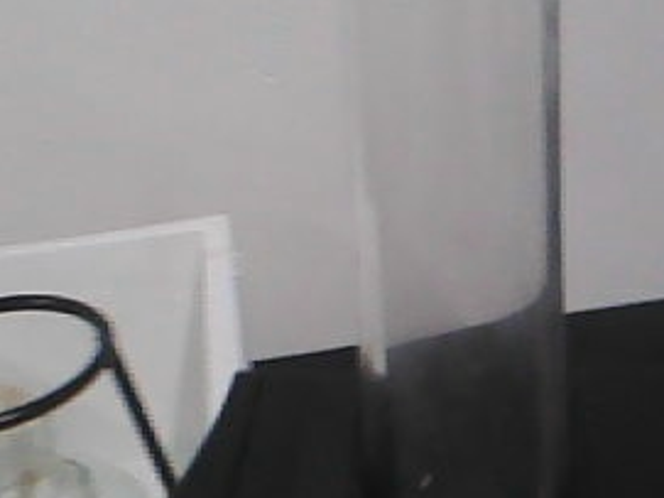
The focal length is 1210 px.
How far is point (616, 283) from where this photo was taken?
653mm

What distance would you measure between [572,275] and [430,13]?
0.568 m

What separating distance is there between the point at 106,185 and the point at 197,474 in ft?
1.671

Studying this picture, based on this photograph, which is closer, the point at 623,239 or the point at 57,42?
the point at 57,42

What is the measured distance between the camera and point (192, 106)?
1.904 ft

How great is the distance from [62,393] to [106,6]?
0.745 ft

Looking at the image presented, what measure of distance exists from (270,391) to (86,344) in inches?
14.86

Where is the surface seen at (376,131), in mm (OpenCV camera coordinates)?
(4, -10, 102)

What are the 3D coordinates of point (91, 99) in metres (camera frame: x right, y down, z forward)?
(-0.111, -0.070, 0.575)

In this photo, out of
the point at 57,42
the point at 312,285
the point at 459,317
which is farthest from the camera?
the point at 312,285

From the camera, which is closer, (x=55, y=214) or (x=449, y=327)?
(x=449, y=327)

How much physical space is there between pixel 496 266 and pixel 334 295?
1.742 feet

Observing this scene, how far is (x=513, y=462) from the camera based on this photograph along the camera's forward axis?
0.102 meters

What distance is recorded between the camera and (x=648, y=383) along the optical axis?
102 mm

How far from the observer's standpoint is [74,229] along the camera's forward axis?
0.602 meters

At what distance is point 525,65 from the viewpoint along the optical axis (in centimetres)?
9.7

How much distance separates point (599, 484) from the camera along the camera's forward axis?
90mm

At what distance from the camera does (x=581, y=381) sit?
59.3 centimetres

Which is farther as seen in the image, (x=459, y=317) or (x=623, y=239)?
(x=623, y=239)

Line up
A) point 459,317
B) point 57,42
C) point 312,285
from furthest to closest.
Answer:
point 312,285
point 57,42
point 459,317

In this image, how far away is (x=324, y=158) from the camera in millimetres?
599

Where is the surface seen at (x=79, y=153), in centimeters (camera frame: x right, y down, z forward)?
(-11.8, -4.6, 58.6)

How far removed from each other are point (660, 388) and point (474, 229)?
0.068ft
